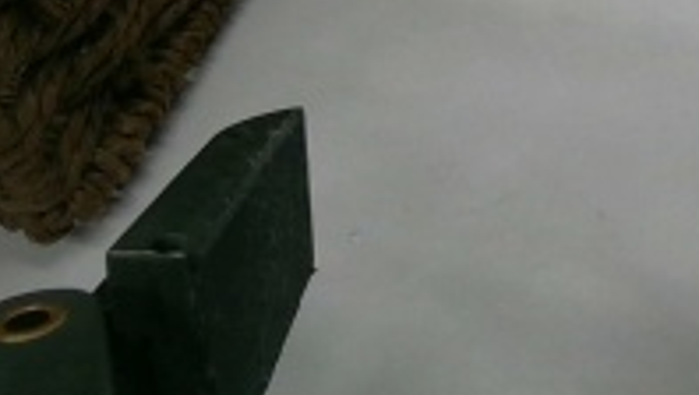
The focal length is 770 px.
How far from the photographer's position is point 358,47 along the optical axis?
152mm

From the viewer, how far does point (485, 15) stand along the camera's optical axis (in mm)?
152

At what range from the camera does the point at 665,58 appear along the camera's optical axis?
0.138 m

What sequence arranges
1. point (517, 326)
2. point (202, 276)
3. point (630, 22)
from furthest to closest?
point (630, 22)
point (517, 326)
point (202, 276)

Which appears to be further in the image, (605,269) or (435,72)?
(435,72)

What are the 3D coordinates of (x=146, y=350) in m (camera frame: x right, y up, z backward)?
(-0.017, -0.013, -0.071)

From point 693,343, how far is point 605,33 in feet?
0.209

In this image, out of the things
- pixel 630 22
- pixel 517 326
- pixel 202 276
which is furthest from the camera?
pixel 630 22

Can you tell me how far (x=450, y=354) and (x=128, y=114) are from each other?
0.220 ft

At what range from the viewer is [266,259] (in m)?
0.083

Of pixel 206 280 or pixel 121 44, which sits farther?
pixel 121 44

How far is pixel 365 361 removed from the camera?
0.119 metres

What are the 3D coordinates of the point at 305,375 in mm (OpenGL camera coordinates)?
(-6, -26, -119)

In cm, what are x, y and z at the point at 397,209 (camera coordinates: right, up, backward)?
(0.8, -0.2, -13.1)

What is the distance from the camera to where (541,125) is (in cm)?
13.5

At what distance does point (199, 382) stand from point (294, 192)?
0.091ft

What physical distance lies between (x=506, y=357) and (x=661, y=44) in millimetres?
70

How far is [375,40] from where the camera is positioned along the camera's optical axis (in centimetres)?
15.3

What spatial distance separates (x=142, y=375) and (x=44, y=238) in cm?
6.8

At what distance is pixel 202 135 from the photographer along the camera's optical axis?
14.5 cm

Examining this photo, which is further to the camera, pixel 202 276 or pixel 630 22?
pixel 630 22

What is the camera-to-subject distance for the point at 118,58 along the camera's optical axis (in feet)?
0.432

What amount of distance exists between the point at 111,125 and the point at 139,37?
16mm
